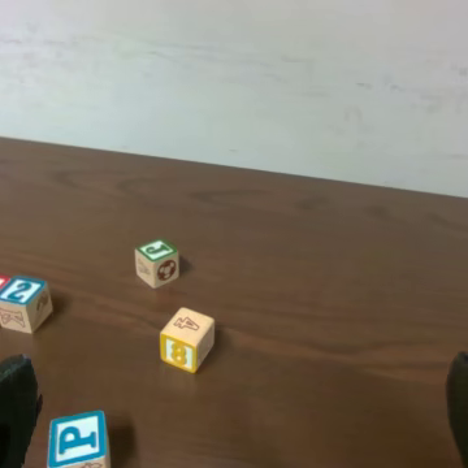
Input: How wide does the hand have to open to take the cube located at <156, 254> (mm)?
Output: 42 mm
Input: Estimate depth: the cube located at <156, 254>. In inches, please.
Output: 15.0 in
